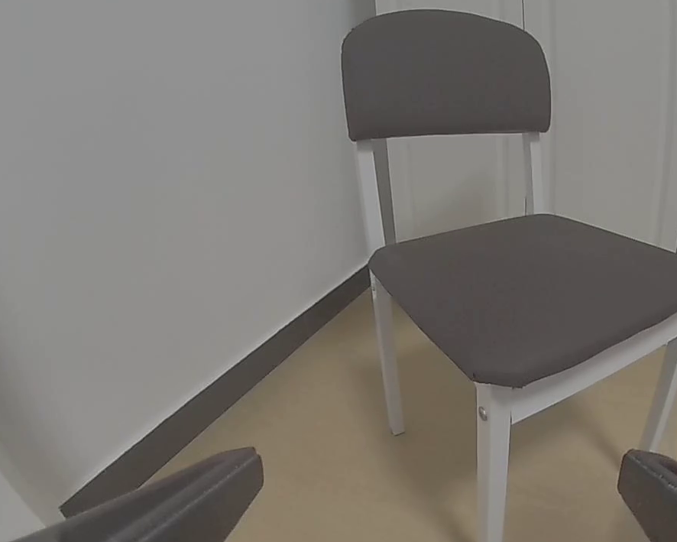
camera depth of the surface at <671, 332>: 39.1 cm
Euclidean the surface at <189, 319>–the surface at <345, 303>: 61.2 cm
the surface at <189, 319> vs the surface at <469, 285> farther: The surface at <189, 319>
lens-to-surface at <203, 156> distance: 87.2 cm
